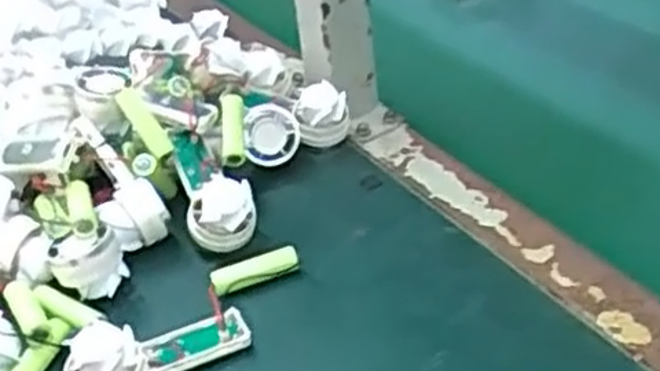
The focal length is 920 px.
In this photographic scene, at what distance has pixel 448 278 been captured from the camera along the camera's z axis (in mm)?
532

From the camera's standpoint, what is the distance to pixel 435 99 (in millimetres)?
852

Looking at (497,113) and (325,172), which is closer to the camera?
(325,172)

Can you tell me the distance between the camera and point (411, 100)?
87.2 cm

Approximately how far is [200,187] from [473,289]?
18.0 cm

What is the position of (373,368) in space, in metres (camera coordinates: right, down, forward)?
(0.023, 0.099, 0.494)

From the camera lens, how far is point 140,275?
565 mm

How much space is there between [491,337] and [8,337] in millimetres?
257

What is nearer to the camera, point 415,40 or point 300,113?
point 300,113

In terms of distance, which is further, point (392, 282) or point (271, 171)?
point (271, 171)

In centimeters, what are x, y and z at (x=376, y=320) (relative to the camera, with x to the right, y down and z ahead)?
(2.6, 7.7, 52.0)

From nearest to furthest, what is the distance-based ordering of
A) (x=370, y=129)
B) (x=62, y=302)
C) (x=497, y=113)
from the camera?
(x=62, y=302) → (x=370, y=129) → (x=497, y=113)

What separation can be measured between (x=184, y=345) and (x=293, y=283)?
0.081 meters

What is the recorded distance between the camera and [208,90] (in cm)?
68.0

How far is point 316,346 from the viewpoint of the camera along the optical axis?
51.2cm

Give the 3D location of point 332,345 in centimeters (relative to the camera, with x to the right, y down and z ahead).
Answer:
(0.1, 8.9, 51.3)

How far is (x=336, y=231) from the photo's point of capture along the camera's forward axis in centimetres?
58.0

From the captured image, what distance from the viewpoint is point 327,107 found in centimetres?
64.6

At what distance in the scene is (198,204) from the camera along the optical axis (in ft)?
1.864

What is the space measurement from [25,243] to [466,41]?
42.5 cm

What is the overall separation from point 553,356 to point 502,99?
35.4 centimetres

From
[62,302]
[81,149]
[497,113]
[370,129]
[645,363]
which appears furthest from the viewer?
[497,113]

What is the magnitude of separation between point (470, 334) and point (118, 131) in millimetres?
284
